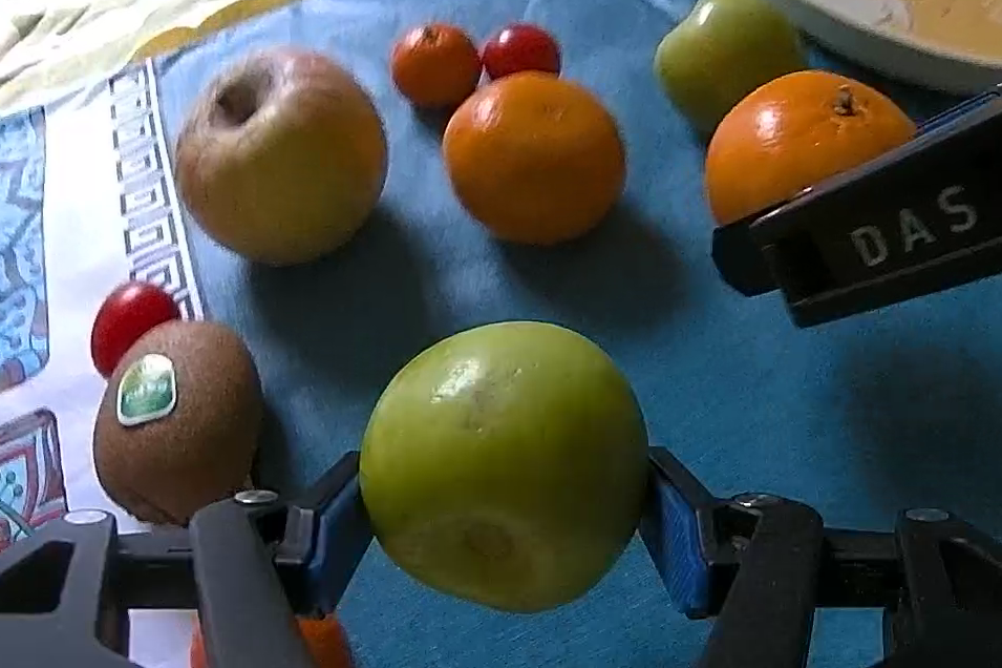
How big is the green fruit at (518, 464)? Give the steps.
Physical size ≈ 4.8 cm
Endpoints: (369, 419), (643, 502)
Size in pixels = √((643 - 369)² + (502 - 419)²) = 286 px
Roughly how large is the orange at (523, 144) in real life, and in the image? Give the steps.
Physical size ≈ 5.5 cm
Endpoints: (480, 90), (591, 228)
Size in pixels = √((591 - 480)² + (228 - 90)²) = 177 px
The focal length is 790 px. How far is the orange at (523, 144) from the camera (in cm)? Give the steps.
Depth = focal length · physical size / size in pixels = 790 · 5.5 / 177 = 24.5 cm
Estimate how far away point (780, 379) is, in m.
0.216
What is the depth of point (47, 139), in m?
0.332
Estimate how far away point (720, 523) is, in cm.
10.7
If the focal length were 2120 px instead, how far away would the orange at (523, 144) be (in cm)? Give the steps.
Depth = focal length · physical size / size in pixels = 2120 · 5.5 / 177 = 65.9 cm
